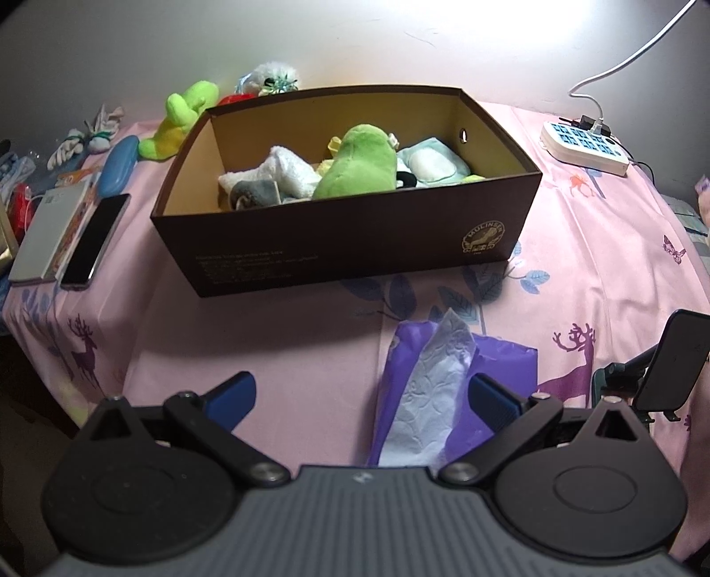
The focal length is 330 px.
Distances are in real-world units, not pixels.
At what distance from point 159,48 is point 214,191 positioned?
1.493 ft

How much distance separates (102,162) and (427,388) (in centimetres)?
74.4

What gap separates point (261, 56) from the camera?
1.644 feet

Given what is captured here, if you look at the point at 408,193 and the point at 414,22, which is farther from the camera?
the point at 414,22

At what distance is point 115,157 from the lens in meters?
0.43

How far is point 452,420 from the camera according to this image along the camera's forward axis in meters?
0.17

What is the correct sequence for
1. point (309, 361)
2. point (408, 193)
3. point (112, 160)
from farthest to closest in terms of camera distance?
point (112, 160) > point (309, 361) > point (408, 193)

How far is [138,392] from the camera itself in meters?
0.25

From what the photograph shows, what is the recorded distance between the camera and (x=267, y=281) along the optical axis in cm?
29.8

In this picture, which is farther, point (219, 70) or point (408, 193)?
point (219, 70)

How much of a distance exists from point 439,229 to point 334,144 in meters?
0.23

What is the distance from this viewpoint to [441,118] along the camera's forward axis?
1.296 ft

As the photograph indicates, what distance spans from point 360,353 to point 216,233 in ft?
0.50

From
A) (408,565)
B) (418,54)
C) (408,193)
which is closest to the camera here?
(408,565)

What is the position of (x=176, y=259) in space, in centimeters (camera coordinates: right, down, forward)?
(-16.7, -3.2, 25.7)

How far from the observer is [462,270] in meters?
0.33

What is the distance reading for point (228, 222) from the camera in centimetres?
22.1

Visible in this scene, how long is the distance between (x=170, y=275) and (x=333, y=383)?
22.6 centimetres

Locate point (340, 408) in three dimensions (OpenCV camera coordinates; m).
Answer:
(-0.020, 0.089, 0.250)

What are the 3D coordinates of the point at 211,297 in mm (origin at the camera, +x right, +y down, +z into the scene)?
(-157, 2, 311)

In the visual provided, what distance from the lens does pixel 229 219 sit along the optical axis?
0.22m

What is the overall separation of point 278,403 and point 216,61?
2.145 ft

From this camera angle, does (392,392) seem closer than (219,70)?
Yes
